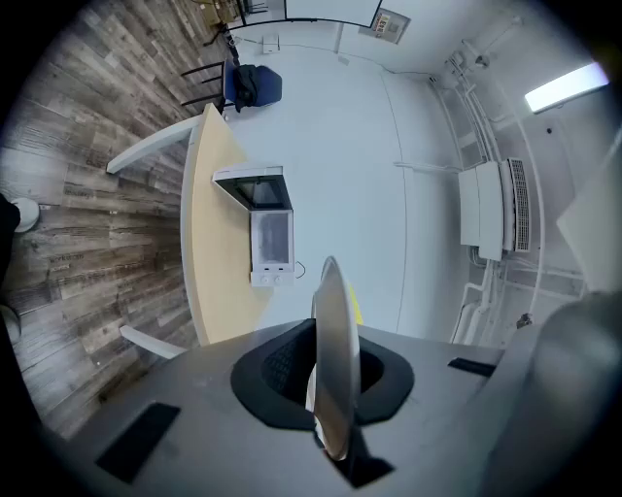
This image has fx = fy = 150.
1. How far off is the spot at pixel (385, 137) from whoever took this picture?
121 cm.
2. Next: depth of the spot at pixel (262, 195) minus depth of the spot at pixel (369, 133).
-64 cm.
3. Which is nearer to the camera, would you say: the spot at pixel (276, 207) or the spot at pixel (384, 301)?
The spot at pixel (276, 207).
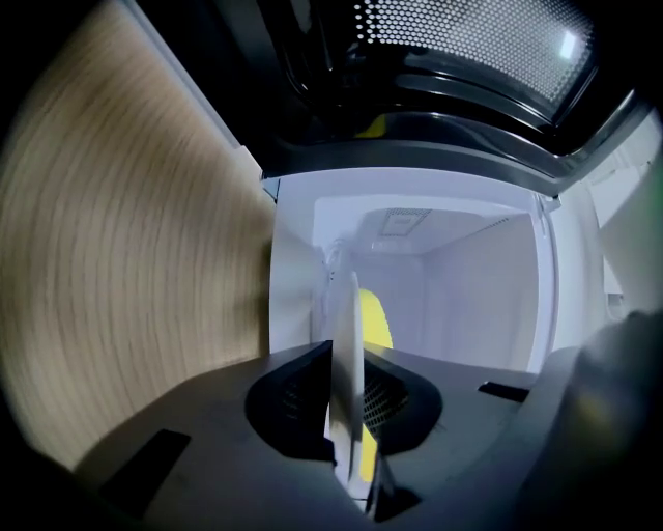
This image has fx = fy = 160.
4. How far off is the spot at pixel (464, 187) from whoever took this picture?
7 cm.
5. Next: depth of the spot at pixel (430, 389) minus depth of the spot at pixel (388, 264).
-27 cm.
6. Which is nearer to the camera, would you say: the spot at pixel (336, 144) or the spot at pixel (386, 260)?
The spot at pixel (336, 144).
